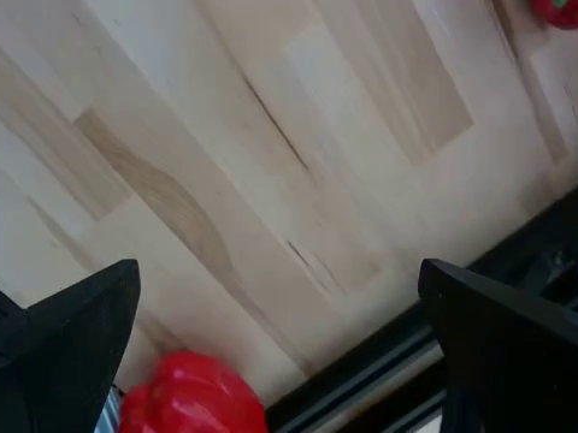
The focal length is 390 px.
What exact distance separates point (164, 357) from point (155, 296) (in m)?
0.04

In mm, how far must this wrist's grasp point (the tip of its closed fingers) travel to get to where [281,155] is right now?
124

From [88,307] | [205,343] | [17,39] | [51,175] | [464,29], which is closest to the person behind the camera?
[88,307]

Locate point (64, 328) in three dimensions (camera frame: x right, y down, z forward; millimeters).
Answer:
(-41, 20, 67)

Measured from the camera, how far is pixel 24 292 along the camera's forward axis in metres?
0.22

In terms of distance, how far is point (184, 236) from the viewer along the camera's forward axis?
22.5cm

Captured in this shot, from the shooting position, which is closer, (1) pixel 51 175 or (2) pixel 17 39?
(2) pixel 17 39

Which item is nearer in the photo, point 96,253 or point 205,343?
point 96,253

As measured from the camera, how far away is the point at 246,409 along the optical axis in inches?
8.77

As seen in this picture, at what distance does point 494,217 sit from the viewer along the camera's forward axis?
263mm

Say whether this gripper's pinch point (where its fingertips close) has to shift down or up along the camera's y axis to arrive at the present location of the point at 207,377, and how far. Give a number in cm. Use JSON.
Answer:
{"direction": "down", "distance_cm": 7.3}

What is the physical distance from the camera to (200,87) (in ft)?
0.66

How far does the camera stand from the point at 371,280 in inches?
10.24

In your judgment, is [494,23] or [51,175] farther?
[494,23]

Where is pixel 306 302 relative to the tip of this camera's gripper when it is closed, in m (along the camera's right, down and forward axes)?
(0.010, 0.037, 0.146)

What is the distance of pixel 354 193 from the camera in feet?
0.78

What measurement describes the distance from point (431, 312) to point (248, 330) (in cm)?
16.8

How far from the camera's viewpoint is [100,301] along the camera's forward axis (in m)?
0.08

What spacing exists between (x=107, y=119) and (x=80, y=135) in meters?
0.02

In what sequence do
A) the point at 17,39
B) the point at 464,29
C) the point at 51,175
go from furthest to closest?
the point at 464,29
the point at 51,175
the point at 17,39

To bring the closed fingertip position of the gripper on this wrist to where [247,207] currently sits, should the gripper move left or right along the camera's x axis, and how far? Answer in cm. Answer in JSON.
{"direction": "left", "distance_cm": 2.5}

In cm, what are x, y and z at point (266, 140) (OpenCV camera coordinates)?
(-1.3, -4.2, 21.7)

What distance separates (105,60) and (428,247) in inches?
8.57

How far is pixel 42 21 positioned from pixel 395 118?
0.19 m

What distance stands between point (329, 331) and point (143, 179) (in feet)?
0.51

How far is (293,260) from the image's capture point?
0.801ft

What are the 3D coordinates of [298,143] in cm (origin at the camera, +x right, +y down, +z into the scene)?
(0.5, -4.1, 22.1)
